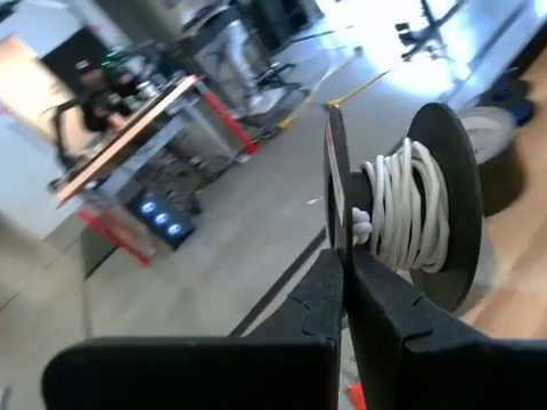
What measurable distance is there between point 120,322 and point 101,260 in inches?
44.42

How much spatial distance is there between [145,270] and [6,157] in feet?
7.411

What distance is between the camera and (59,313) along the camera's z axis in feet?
10.238

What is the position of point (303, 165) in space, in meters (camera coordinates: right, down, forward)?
(0.224, -0.284, 2.670)

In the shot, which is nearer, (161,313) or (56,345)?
(161,313)

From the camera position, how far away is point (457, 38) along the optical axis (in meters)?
2.682

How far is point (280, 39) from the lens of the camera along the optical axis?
4.568 m

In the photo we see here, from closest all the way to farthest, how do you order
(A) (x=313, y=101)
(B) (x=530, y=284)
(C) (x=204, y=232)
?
(B) (x=530, y=284) < (C) (x=204, y=232) < (A) (x=313, y=101)

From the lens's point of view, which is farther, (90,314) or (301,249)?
(90,314)

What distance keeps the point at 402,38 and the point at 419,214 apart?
356.9cm

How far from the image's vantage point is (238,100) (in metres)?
3.826

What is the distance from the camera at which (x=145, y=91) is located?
2.838 metres

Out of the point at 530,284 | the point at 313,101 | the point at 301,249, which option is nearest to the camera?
the point at 530,284

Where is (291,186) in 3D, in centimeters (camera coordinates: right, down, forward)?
(12.7, -12.9, 254.3)

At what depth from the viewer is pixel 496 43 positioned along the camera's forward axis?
7.624ft

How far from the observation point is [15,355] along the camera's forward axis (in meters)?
3.040

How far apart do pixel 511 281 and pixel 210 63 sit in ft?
12.028

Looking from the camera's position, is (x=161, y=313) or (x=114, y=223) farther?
(x=114, y=223)

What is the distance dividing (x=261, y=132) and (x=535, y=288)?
3.331 meters

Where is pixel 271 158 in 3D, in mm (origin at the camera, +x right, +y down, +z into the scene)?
(-7, -380, 3064)

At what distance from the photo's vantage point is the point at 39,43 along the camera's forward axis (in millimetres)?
3011

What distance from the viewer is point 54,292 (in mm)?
3557

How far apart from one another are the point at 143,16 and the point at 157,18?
0.403 feet
